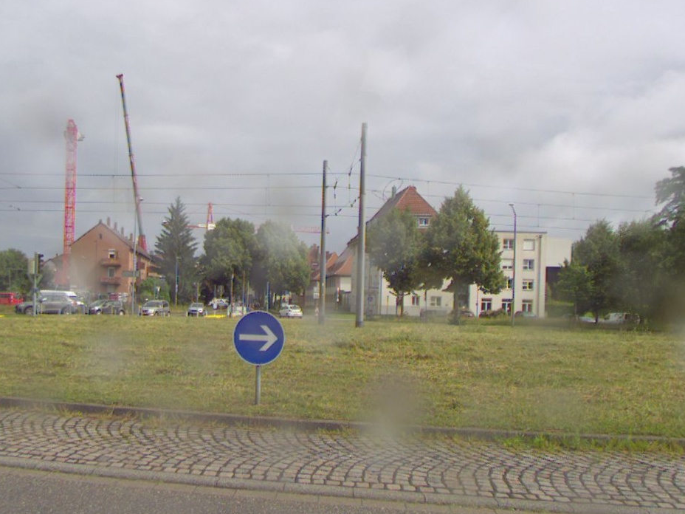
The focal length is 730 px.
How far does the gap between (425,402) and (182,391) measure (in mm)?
2676

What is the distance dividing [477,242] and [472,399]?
60771mm

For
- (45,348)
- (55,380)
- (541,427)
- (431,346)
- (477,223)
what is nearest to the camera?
(541,427)

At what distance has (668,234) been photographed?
67071mm

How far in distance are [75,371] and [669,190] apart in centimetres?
6543

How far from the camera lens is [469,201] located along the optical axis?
6932 cm

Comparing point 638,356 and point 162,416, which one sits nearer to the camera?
point 162,416

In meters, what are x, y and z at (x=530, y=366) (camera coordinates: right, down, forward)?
(2.82, 1.63, 11.81)

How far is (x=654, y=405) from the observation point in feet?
28.0

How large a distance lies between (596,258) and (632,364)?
61886 mm

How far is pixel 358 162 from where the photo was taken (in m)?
32.2

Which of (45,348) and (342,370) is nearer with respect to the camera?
(342,370)

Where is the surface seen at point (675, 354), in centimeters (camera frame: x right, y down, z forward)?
(679, 197, 1653)

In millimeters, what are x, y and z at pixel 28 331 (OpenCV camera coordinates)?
(-6972, 1589, 15256)

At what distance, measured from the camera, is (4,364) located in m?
9.61

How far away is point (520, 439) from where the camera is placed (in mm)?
7001

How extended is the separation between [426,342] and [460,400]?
25.9 feet

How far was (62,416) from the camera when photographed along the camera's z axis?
7.14 m

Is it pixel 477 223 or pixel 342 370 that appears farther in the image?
pixel 477 223

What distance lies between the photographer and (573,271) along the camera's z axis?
66.0 m

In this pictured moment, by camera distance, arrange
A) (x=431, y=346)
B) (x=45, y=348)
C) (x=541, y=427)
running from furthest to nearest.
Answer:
(x=431, y=346) > (x=45, y=348) > (x=541, y=427)

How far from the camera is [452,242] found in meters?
66.4

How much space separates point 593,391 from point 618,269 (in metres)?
66.6
